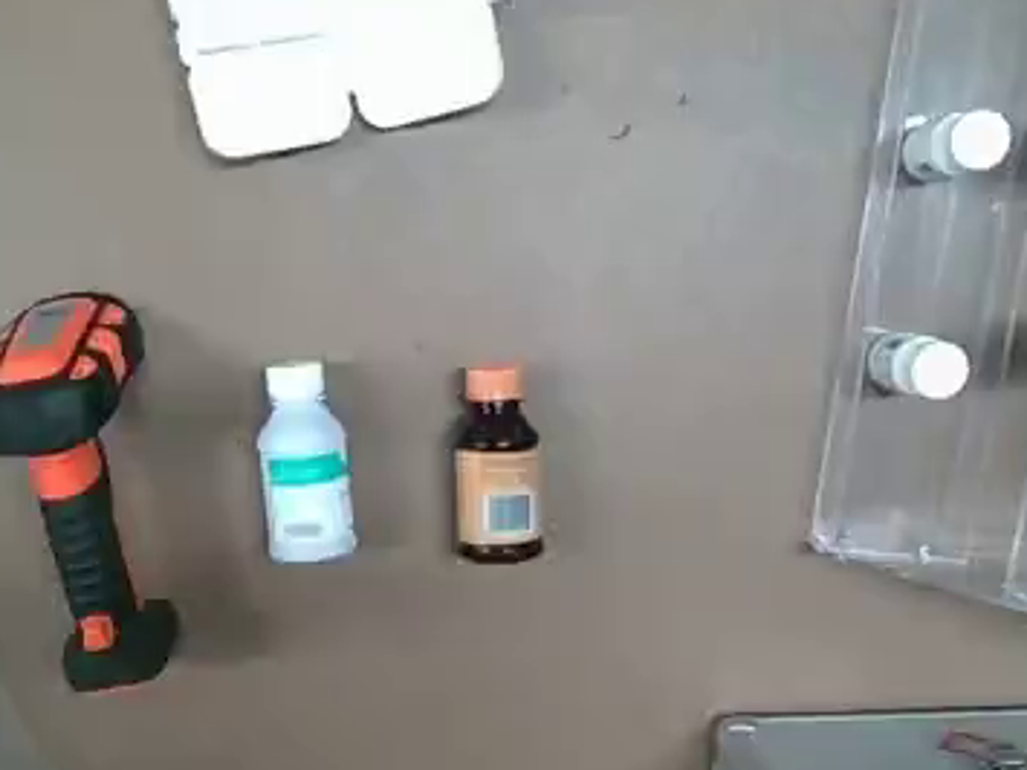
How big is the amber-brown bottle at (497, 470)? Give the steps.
Physical size ≈ 9.7 cm
Endpoints: (495, 369), (500, 563)
Size in pixels = √((500 − 495)² + (563 − 369)²) = 194 px
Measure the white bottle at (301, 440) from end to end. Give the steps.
Physical size ≈ 9.8 cm
Endpoints: (293, 363), (315, 558)
Size in pixels = √((315 − 293)² + (558 − 363)²) = 196 px
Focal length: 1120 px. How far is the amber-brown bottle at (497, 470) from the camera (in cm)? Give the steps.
Distance from the camera = focal length × physical size / size in pixels = 1120 × 9.7 / 194 = 56.0 cm
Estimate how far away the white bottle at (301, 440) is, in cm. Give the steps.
Distance from the camera = focal length × physical size / size in pixels = 1120 × 9.8 / 196 = 56.0 cm
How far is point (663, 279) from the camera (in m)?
0.577
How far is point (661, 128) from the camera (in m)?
0.561
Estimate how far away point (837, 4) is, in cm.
54.9
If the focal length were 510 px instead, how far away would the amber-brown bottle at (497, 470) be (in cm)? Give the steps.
Distance from the camera = focal length × physical size / size in pixels = 510 × 9.7 / 194 = 25.5 cm
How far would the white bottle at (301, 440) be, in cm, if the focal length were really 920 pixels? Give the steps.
Distance from the camera = focal length × physical size / size in pixels = 920 × 9.8 / 196 = 46.0 cm
